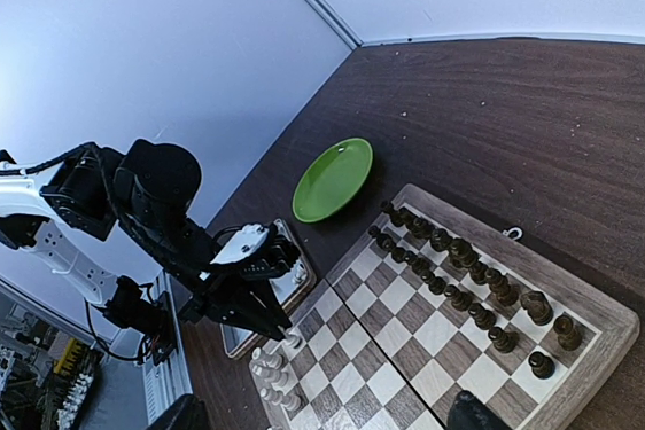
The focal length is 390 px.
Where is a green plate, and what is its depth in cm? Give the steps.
Pixel: (332, 180)
Opposite edges: (296, 217), (369, 144)
Size in pixels = √((369 - 296)² + (217 - 144)²) = 103 px
Actual size ≈ 15.1 cm
Depth = focal length · actual size / size in pixels = 390 · 15.1 / 103 = 57.2 cm
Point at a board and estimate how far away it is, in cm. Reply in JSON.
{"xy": [383, 364], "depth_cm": 31.2}
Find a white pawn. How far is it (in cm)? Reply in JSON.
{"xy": [292, 401], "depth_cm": 34.4}
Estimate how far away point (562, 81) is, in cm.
37.3
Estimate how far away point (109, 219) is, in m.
0.340
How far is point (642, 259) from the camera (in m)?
0.221
